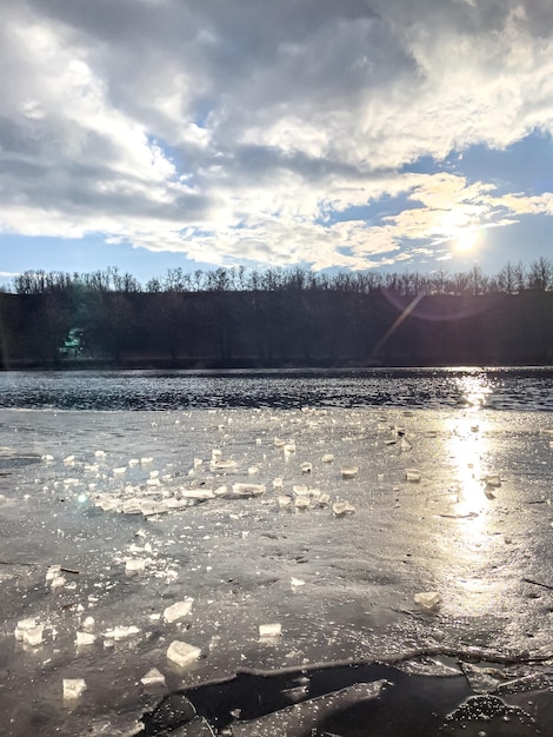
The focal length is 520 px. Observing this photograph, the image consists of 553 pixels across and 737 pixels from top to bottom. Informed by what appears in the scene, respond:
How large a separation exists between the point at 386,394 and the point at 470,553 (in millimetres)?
20425

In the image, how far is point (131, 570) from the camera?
4.29m

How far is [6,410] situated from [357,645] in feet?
65.2

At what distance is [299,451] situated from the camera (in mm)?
9891

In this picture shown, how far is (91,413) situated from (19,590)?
1469 centimetres

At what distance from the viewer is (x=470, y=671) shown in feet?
9.51

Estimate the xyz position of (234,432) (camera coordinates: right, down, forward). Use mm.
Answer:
(-1019, 1565, 12789)

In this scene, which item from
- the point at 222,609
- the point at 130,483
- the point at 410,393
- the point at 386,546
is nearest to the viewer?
the point at 222,609

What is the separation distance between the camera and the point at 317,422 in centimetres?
1452

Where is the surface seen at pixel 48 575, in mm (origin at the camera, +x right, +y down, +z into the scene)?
(-1826, 1656, 4203)

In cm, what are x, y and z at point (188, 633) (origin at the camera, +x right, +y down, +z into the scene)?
(-56, 169, 333)

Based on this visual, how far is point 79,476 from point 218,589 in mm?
4742

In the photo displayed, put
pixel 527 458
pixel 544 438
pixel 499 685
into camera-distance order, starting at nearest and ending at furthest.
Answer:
pixel 499 685, pixel 527 458, pixel 544 438

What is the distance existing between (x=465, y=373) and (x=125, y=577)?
45.5 meters

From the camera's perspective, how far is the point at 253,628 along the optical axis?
3404 millimetres

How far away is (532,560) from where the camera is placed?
439cm

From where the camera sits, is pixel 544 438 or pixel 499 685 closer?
pixel 499 685

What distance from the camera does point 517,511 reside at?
227 inches

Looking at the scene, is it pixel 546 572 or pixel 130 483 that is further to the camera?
pixel 130 483

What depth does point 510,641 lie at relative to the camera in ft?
10.5

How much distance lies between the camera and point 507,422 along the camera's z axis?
1459 centimetres

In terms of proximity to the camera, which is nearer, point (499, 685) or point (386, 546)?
point (499, 685)

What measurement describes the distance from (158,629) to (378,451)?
702 centimetres
